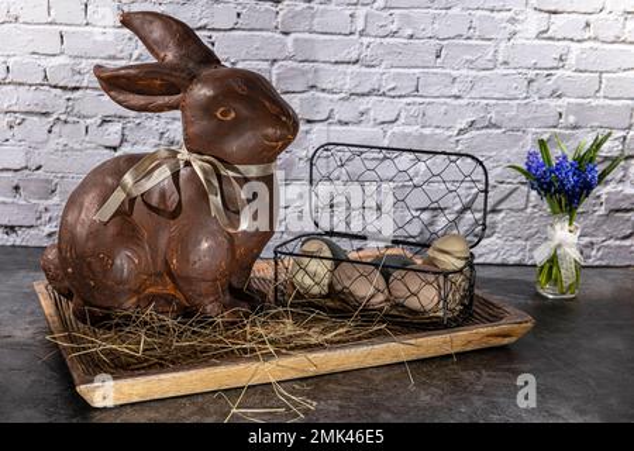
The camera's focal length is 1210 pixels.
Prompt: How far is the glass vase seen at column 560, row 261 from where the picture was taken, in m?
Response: about 1.382 metres

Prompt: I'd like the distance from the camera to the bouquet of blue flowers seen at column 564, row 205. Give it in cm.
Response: about 136.4 centimetres

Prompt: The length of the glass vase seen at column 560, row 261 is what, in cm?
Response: about 9.2 centimetres

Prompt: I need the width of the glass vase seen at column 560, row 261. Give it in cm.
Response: about 5.2 centimetres

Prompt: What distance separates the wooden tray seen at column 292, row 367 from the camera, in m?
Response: about 1.104 metres

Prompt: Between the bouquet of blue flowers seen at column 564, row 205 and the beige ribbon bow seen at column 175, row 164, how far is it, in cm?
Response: about 46.9 centimetres

